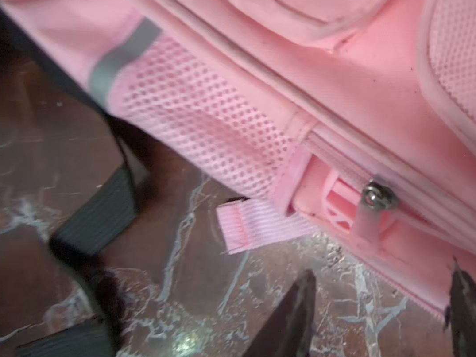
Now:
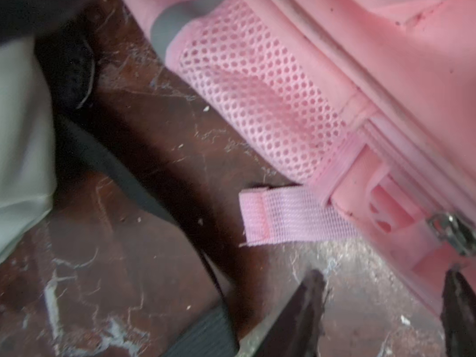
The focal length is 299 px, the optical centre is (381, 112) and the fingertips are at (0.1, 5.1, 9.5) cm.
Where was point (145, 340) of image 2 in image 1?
[55, 218]
